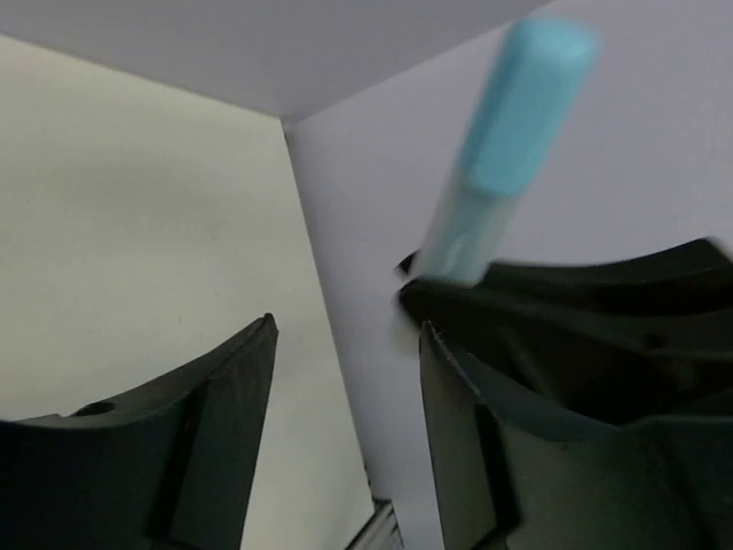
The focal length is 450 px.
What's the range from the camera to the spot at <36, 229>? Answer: around 40.6 centimetres
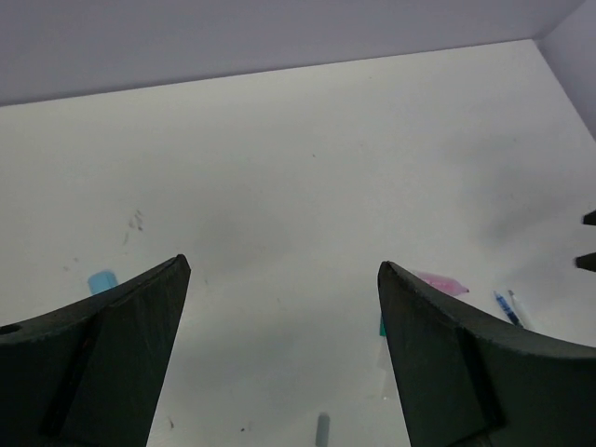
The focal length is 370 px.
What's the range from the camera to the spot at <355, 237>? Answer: around 48.9 centimetres
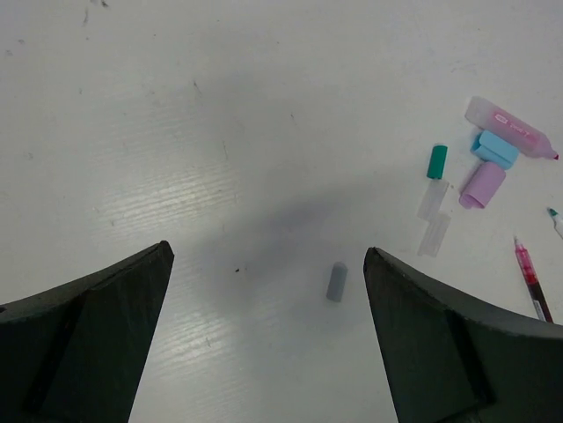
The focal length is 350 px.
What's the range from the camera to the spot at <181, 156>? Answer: around 28.8 centimetres
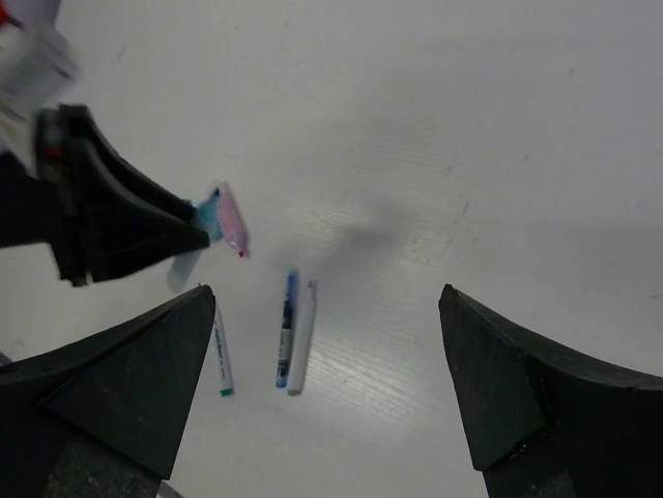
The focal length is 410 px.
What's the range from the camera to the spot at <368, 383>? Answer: around 36.4 centimetres
